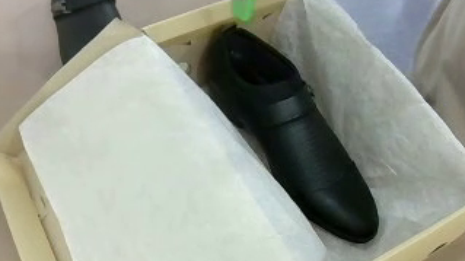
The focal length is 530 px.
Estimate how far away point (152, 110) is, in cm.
45.0
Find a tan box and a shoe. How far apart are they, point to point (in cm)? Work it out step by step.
Tan box: pixel (184, 34), depth: about 49.8 cm
Shoe: pixel (260, 89), depth: about 49.4 cm
Offset in the image plane: about 9.1 cm
Depth offset = 49.8 - 49.4 = 0.4 cm
Total distance = sqrt(offset in the image plane^2 + depth offset^2) = sqrt(9.1^2 + 0.4^2) = 9.1 cm
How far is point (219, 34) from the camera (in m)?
0.517
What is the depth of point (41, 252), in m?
0.541
